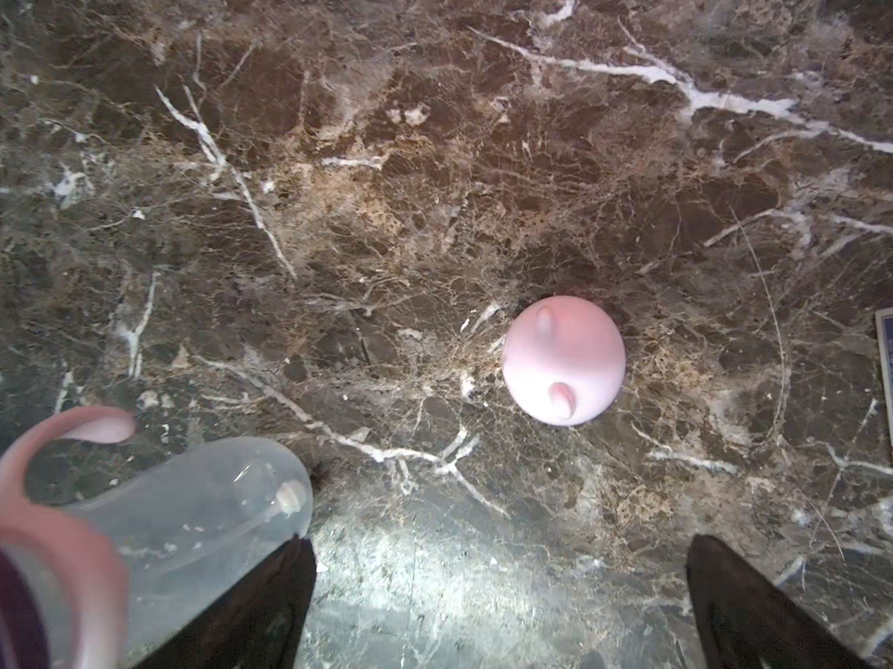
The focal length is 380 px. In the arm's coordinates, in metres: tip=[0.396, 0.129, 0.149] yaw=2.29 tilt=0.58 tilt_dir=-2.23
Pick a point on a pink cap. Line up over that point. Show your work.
Pink cap: pixel (563, 358)
Spot straight below the gripper: (522, 457)
Gap right in the image ≈ 0.022 m
Gap up in the image ≈ 0.052 m
Image right, in the arm's axes = (cos(yaw), sin(yaw)) = (cos(2.29), sin(2.29)) = (-0.659, 0.752)
Image up, in the arm's axes = (-sin(yaw), cos(yaw)) = (-0.752, -0.659)
Move = gap right × image right + gap up × image up = 0.022 × (-0.659, 0.752) + 0.052 × (-0.752, -0.659) = (-0.054, -0.018) m
Target = tip + move = (0.396, 0.129) + (-0.054, -0.018) = (0.342, 0.111) m
Distance to move = √((-0.054)² + (-0.018)²) = 0.057 m
Already lined up (within 0.02 m)? 0.057 ≥ 0.02, so no
